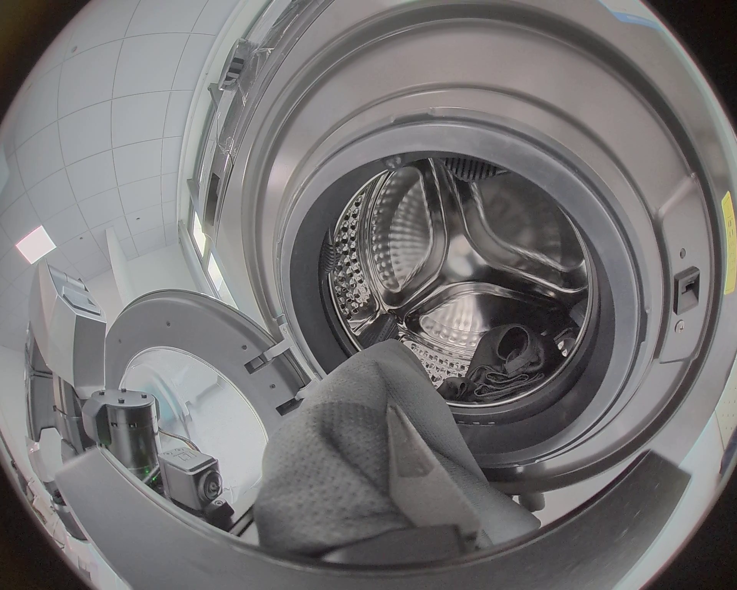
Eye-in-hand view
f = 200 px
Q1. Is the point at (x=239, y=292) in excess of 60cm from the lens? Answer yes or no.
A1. No.

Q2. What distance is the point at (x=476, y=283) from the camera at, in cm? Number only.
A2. 36.0

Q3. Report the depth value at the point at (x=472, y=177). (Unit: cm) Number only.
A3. 12.4

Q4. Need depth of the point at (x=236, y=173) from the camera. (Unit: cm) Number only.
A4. 17.9

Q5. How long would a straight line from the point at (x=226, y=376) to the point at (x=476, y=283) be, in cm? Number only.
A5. 45.2

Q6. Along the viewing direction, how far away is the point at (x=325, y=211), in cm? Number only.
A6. 16.9

